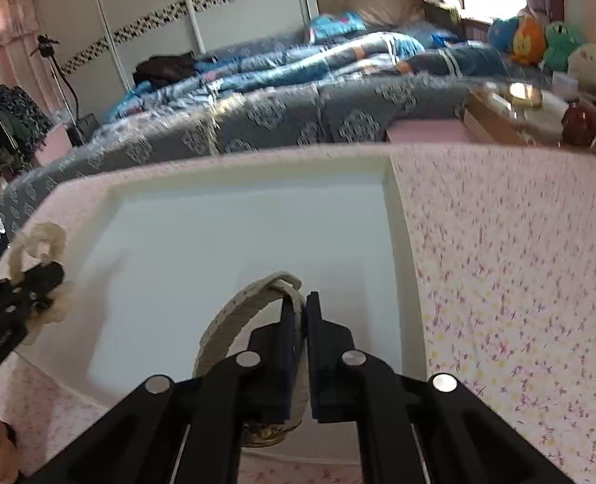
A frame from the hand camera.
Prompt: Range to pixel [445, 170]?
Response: 10.8 in

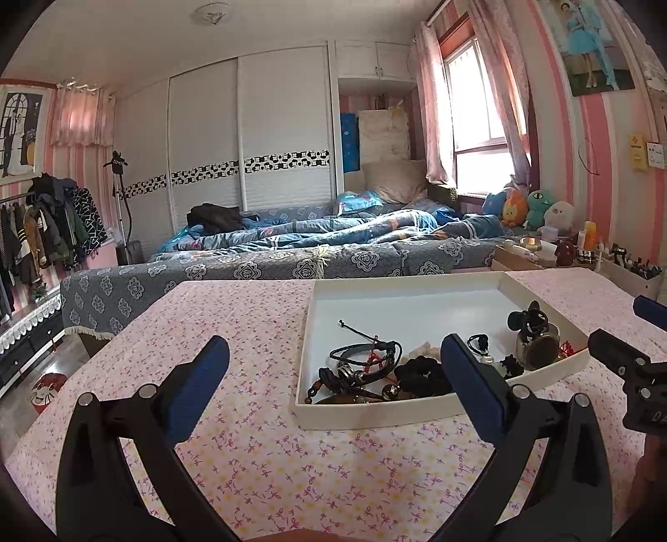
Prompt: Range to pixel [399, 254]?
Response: 29.7 in

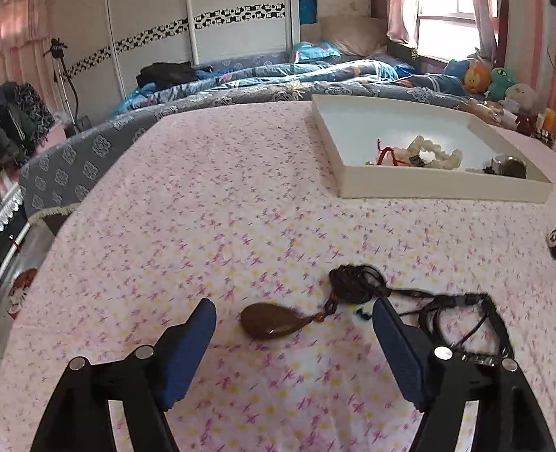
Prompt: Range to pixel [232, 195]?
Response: 9.2 in

